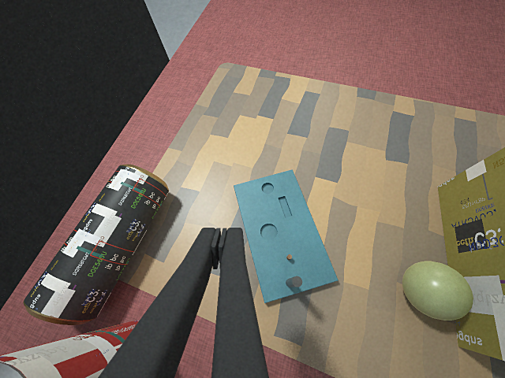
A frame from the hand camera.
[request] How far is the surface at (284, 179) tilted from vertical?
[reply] 90°
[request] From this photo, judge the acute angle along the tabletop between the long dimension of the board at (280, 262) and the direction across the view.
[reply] 75°
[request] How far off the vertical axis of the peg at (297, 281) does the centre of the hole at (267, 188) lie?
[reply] 3.8 inches
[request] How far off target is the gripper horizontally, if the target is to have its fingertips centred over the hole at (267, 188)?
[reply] 3.2 inches
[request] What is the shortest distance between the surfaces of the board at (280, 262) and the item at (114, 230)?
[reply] 2.7 inches
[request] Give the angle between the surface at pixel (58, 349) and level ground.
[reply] 90°
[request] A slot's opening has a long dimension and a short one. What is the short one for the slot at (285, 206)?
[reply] 0.3 inches
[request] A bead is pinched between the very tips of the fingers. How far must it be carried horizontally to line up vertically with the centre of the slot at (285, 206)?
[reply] 2.7 inches
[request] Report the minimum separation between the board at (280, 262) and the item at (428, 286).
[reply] 2.0 inches
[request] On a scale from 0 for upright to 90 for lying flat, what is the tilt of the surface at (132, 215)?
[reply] 37°
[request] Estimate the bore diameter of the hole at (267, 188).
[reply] 0.5 inches
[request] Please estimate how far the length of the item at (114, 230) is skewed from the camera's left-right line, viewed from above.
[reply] 70°
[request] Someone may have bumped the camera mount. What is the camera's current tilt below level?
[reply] 65°
